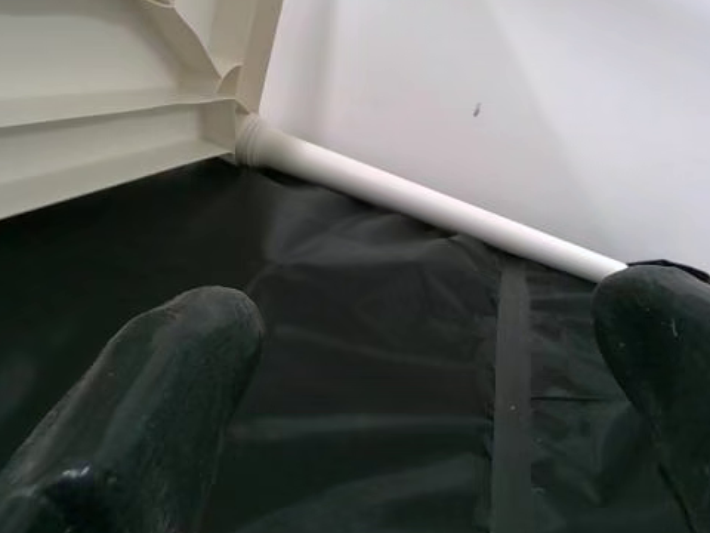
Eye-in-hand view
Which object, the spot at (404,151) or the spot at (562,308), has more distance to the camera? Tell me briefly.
The spot at (404,151) is the more distant one.
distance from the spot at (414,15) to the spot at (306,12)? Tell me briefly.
Approximately 105 millimetres.
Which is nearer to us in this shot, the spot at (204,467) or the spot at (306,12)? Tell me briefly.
The spot at (204,467) is in front.
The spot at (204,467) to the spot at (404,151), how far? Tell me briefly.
Roughly 538 millimetres in a straight line.
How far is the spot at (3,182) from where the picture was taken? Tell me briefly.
328 millimetres from the camera.
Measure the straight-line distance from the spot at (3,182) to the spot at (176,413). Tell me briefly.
Straight line: 316 millimetres.
